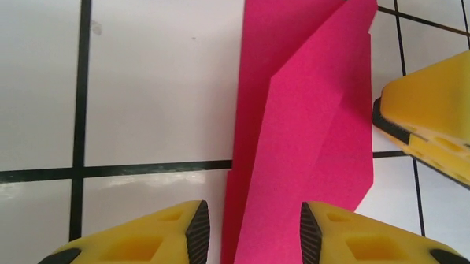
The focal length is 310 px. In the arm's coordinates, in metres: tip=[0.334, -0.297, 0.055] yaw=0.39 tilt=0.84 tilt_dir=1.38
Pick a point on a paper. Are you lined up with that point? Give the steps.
Paper: pixel (315, 139)
Going straight down, the gripper lands at: (198, 201)
Gap right in the image ≈ 0.053 m
Gap up in the image ≈ 0.028 m
Image right, in the arm's axes = (cos(yaw), sin(yaw)) = (cos(0.39), sin(0.39)) = (0.925, 0.380)
Image up, in the arm's axes = (-sin(yaw), cos(yaw)) = (-0.380, 0.925)
Move = gap right × image right + gap up × image up = 0.053 × (0.925, 0.380) + 0.028 × (-0.380, 0.925) = (0.038, 0.046) m
Goal = tip + move = (0.334, -0.297) + (0.038, 0.046) = (0.372, -0.251) m
Distance to move = √(0.038² + 0.046²) = 0.060 m
Lined up (within 0.02 m)? 0.060 ≥ 0.02, so no
